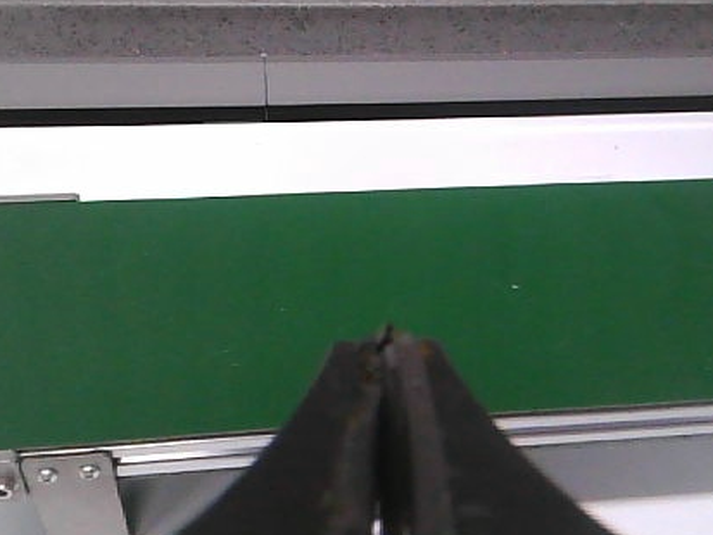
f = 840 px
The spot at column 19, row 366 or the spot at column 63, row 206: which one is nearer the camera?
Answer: The spot at column 19, row 366
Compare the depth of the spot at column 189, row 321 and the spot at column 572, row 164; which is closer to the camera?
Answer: The spot at column 189, row 321
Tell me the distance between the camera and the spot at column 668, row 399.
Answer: 36.1cm
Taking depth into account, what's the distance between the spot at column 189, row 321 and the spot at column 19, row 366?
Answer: 7.1cm
